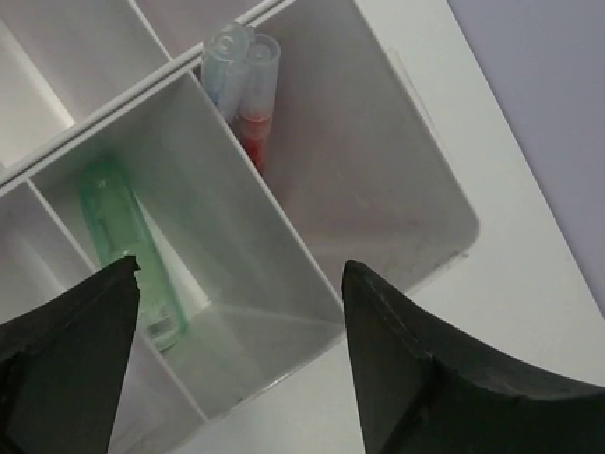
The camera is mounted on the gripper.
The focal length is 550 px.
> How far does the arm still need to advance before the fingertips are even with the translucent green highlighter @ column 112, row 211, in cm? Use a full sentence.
The remaining forward travel before the fingers are even with the translucent green highlighter @ column 112, row 211 is 7.1 centimetres.
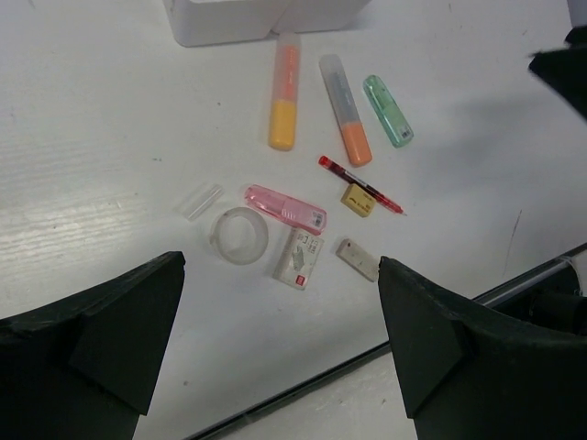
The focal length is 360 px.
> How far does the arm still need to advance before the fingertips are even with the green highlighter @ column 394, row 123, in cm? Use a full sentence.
The remaining forward travel before the fingers are even with the green highlighter @ column 394, row 123 is 25.8 centimetres.
